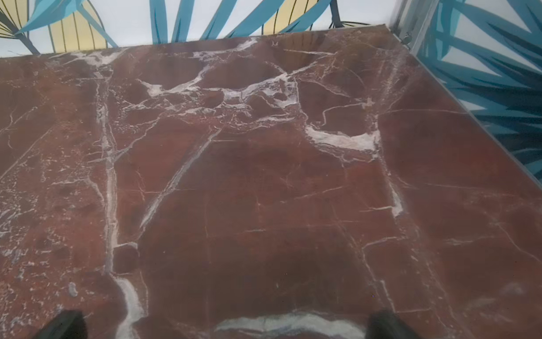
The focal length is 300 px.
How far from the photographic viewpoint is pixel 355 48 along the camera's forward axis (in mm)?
385

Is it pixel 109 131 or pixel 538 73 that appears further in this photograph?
pixel 538 73

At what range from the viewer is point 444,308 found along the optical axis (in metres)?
0.201

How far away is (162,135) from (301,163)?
13.0cm

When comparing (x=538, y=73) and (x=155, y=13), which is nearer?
(x=538, y=73)

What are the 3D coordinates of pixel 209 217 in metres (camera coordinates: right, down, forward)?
(-0.048, 0.033, 0.222)

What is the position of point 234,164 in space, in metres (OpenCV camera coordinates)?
(-0.033, -0.004, 0.255)

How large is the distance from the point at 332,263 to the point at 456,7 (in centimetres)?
36.1

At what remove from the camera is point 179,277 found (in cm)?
19.2

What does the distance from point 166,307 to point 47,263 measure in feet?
0.296

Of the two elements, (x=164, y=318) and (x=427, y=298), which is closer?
(x=164, y=318)

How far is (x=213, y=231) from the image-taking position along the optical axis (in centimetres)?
21.5

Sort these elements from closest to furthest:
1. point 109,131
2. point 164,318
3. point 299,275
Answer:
1. point 164,318
2. point 299,275
3. point 109,131

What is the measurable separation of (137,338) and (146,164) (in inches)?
5.00

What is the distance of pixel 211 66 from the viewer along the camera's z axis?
0.345 metres

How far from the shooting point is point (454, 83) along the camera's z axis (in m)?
0.419

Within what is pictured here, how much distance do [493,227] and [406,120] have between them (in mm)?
108

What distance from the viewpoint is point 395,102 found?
324mm

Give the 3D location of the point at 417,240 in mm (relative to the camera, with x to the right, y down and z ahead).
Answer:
(98, 45, 228)

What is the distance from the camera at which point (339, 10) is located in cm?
43.9

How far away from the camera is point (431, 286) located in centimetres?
20.8

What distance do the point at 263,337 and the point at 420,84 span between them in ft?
0.951

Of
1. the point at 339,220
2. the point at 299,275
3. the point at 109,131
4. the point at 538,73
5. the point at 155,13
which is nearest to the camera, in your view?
the point at 299,275
